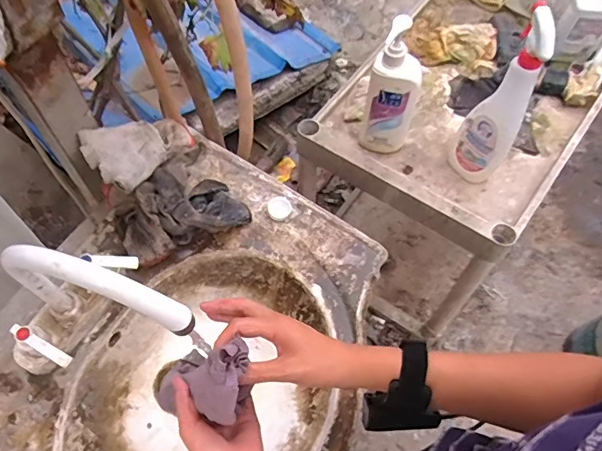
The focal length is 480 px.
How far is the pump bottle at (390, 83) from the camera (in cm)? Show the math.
Edges: (406, 14), (381, 153)
Physical size ≈ 24.1 cm
Apparent size = sqrt((406 - 381)^2 + (153 - 14)^2) = 141 px
Depth = focal length * physical size / apparent size = 480 * 24.1 / 141 = 82.0 cm
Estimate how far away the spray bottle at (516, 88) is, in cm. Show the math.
Edges: (553, 17), (457, 174)
Physical size ≈ 29.4 cm
Apparent size = sqrt((553 - 457)^2 + (174 - 17)^2) = 184 px
Depth = focal length * physical size / apparent size = 480 * 29.4 / 184 = 76.7 cm
